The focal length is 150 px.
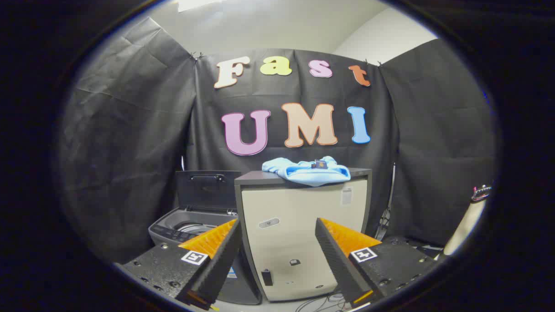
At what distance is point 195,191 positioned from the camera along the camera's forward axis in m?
0.632

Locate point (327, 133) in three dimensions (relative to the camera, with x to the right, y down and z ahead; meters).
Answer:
(0.301, -0.161, 0.865)

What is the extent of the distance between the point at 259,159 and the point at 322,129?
1.426 feet

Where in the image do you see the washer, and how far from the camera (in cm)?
(191, 226), 53.9 cm

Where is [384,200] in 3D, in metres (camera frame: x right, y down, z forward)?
(0.862, 0.404, 0.926)

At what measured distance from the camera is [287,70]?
88.9 centimetres

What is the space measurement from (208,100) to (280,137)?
583 mm

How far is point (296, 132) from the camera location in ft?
2.803

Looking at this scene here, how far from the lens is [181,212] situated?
1.921 feet

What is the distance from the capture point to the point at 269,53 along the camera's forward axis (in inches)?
35.40

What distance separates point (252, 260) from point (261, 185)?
0.302 metres

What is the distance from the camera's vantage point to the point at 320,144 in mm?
869

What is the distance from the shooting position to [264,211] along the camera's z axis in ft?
1.138

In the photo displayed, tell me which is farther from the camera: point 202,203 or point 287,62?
point 287,62

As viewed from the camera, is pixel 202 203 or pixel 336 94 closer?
pixel 202 203

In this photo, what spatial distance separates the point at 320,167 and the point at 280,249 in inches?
11.82

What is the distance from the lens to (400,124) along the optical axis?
0.846m

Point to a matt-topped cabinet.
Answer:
(300,235)
